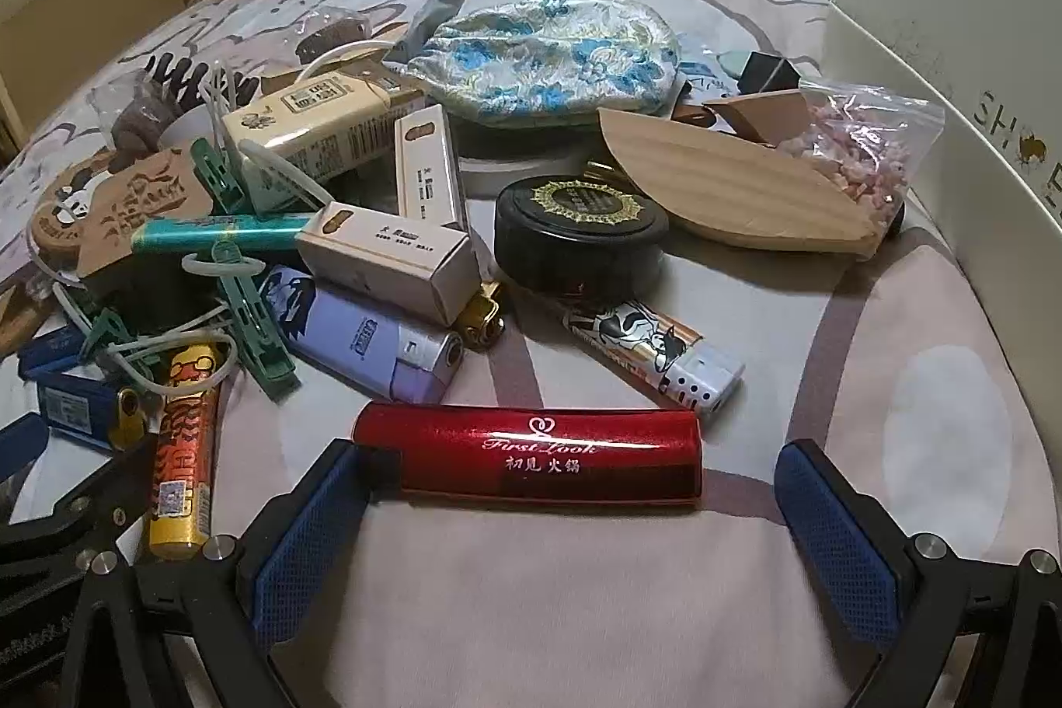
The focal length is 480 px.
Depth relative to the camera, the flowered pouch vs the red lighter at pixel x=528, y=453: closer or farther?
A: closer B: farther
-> B
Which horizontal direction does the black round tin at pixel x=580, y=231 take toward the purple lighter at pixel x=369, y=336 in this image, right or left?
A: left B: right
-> A
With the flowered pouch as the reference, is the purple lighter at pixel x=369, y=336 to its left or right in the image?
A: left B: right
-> A
